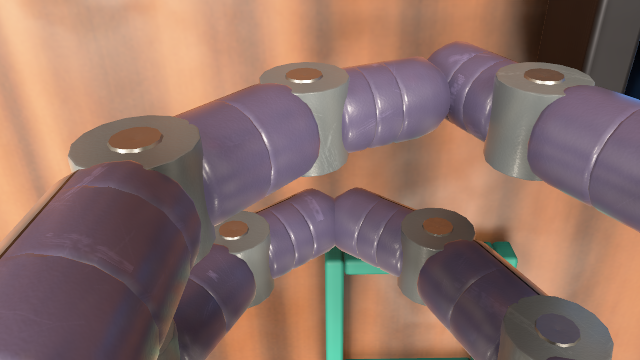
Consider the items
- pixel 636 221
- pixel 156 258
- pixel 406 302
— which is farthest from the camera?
pixel 406 302

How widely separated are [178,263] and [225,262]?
0.058 metres

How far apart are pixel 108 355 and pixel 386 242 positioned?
9.7 centimetres

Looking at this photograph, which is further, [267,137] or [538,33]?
[538,33]

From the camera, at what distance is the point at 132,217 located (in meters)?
0.071

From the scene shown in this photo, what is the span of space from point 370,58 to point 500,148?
0.087 meters

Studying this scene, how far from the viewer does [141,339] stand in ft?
0.204

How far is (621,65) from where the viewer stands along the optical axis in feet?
0.494

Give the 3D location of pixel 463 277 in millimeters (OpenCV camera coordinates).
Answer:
(33, 23, 126)

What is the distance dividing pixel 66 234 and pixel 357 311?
7.93 inches

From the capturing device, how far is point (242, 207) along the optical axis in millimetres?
100

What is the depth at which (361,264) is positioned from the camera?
22.3 centimetres

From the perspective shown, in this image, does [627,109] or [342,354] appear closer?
[627,109]

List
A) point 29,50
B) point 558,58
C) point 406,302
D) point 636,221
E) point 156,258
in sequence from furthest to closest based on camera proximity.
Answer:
point 406,302
point 29,50
point 558,58
point 636,221
point 156,258

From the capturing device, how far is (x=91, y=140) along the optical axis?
0.291 ft

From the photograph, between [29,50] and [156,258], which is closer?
[156,258]

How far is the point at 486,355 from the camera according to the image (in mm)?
117

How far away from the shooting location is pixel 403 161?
0.212 metres

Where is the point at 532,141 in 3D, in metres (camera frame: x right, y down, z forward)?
(0.041, -0.008, 0.106)

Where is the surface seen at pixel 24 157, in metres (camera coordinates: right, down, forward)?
(-0.115, -0.009, 0.210)

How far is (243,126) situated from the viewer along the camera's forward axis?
0.097 metres

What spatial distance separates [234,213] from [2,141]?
15.1cm

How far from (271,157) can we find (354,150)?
0.027 m
